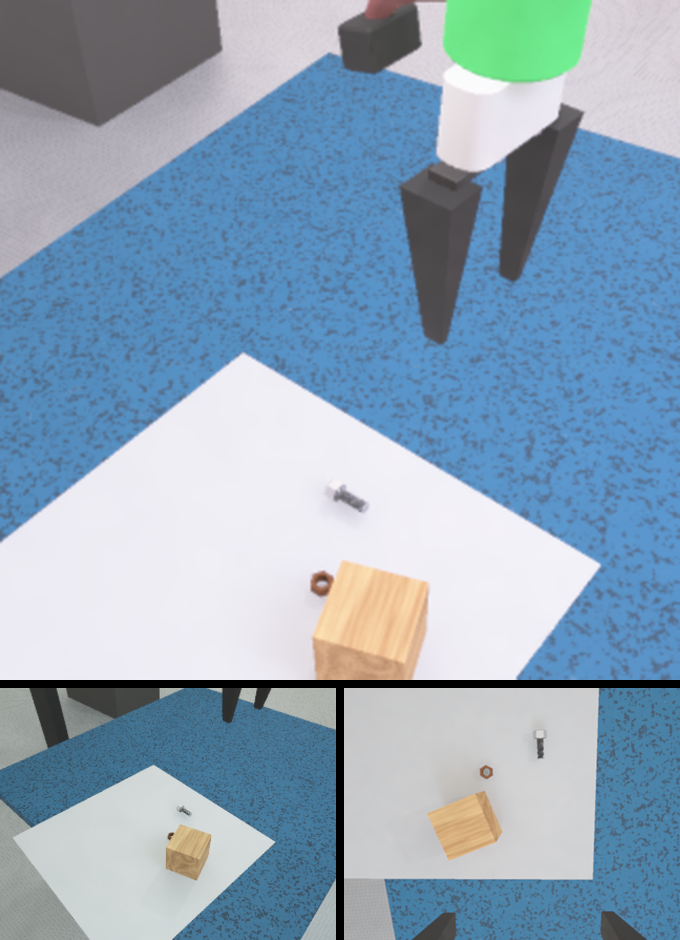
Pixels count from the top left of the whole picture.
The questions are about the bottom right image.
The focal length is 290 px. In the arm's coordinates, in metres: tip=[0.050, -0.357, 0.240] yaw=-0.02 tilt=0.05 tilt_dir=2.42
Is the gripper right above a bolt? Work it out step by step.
Bolt: at (540, 740)
Spot straight below the gripper: (536, 824)
Gap right in the picture: about 0.006 m
Gap up in the picture: about 0.110 m
Picture right, in the arm's axes = (cos(yaw), sin(yaw)) = (cos(-0.02), sin(-0.02)) = (1.000, -0.020)
Picture up, in the arm's axes = (-sin(yaw), cos(yaw)) = (0.020, 1.000)
Move = gap right * picture right + gap up * picture up = 0.006 * (1.000, -0.020) + 0.110 * (0.020, 1.000) = (0.008, 0.110) m
Target = tip + move = (0.050, -0.357) + (0.008, 0.110) = (0.058, -0.247) m
Length of the move = sqrt(0.008^2 + 0.110^2) = 0.110 m
Lined up (within 0.02 m)? 0.110 >= 0.02, so no
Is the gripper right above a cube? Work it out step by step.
Cube: at (466, 825)
Spot straight below the gripper: (536, 824)
Gap right in the picture: about -0.081 m
Gap up in the picture: about 0.008 m
Picture right, in the arm's axes = (cos(yaw), sin(yaw)) = (cos(-0.02), sin(-0.02)) = (1.000, -0.020)
Picture up, in the arm's axes = (-sin(yaw), cos(yaw)) = (0.020, 1.000)
Move = gap right * picture right + gap up * picture up = -0.081 * (1.000, -0.020) + 0.008 * (0.020, 1.000) = (-0.081, 0.010) m
Target = tip + move = (0.050, -0.357) + (-0.081, 0.010) = (-0.031, -0.347) m
Length of the move = sqrt((-0.081)^2 + 0.010^2) = 0.082 m
Lined up (within 0.02 m)? 0.082 >= 0.02, so no
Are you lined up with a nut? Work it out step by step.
Nut: at (483, 775)
Spot straight below the gripper: (536, 824)
Gap right in the picture: about -0.069 m
Gap up in the picture: about 0.067 m
Picture right, in the arm's axes = (cos(yaw), sin(yaw)) = (cos(-0.02), sin(-0.02)) = (1.000, -0.020)
Picture up, in the arm's axes = (-sin(yaw), cos(yaw)) = (0.020, 1.000)
Move = gap right * picture right + gap up * picture up = -0.069 * (1.000, -0.020) + 0.067 * (0.020, 1.000) = (-0.068, 0.068) m
Target = tip + move = (0.050, -0.357) + (-0.068, 0.068) = (-0.018, -0.289) m
Length of the move = sqrt((-0.068)^2 + 0.068^2) = 0.096 m
Lined up (within 0.02 m)? 0.096 >= 0.02, so no
